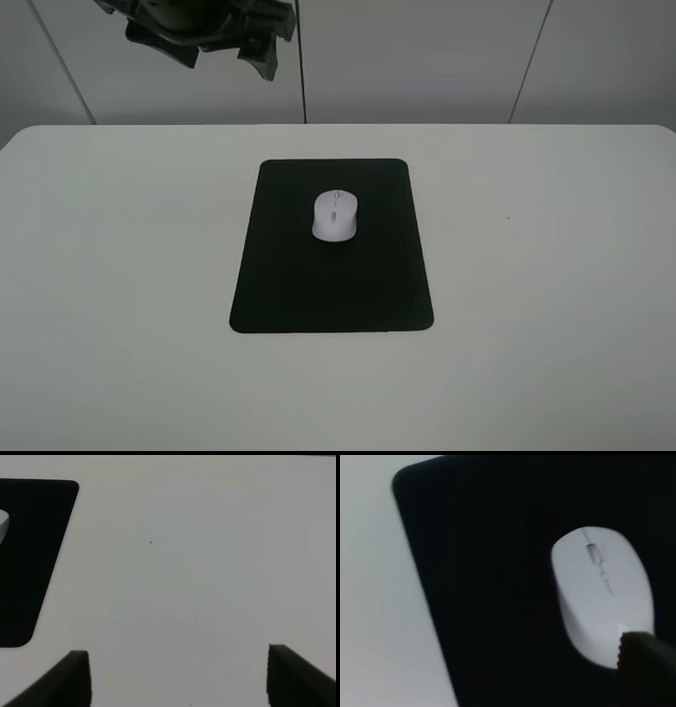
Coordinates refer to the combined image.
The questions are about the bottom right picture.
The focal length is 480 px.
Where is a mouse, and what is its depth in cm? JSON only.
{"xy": [602, 592], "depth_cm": 30.7}
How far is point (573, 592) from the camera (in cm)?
31.5
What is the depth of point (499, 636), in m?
0.327
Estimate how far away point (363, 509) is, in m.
0.344
